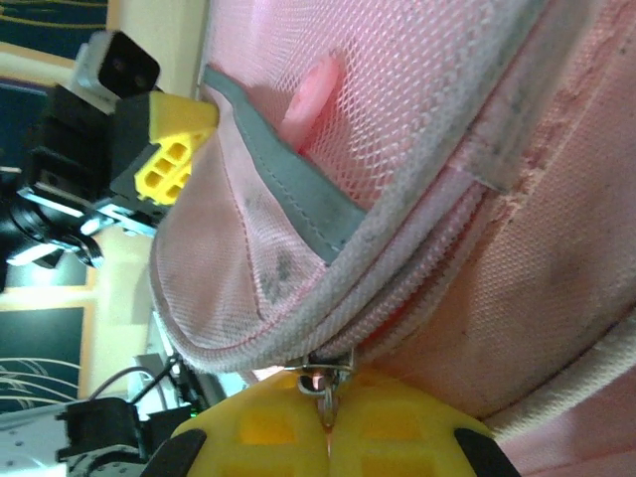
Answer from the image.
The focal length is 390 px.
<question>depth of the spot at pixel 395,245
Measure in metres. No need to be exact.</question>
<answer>roughly 0.06 metres</answer>
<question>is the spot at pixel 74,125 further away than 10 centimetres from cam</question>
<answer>yes</answer>
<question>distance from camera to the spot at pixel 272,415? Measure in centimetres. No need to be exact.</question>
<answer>roughly 7 centimetres</answer>
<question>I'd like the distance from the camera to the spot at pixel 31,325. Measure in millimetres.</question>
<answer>roughly 640 millimetres</answer>
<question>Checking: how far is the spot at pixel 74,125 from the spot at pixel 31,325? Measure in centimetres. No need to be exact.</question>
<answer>roughly 57 centimetres</answer>
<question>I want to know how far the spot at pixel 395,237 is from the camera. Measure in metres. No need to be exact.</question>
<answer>roughly 0.06 metres</answer>
